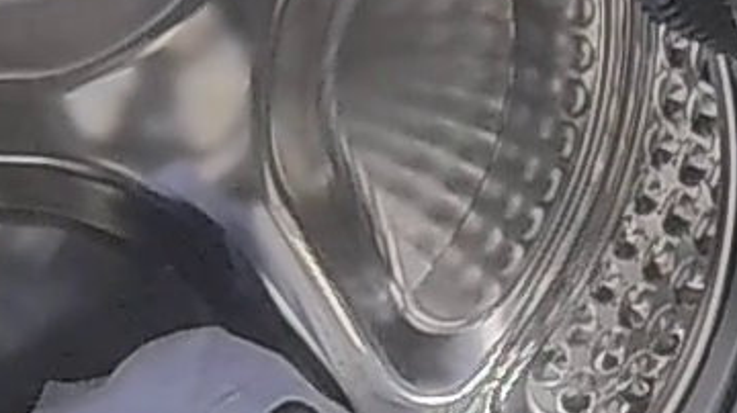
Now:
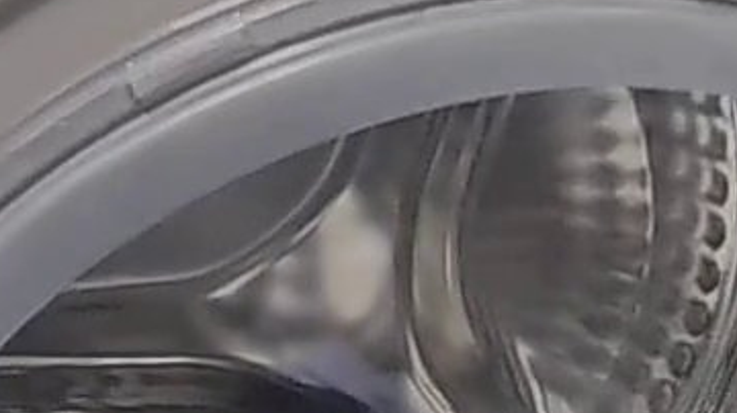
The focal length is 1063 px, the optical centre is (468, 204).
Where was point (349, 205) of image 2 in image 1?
[211, 19]
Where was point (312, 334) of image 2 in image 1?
[168, 154]
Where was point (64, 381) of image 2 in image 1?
out of view
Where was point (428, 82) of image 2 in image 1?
out of view
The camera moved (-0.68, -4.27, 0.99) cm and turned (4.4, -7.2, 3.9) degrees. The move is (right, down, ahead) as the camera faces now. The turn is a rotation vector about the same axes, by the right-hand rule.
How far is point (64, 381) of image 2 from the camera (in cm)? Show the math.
In image 1: out of view, so can't triangulate
Depth ≈ 46.5 cm
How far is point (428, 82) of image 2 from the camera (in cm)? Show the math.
In image 1: out of view, so can't triangulate
Depth ≈ 16.8 cm
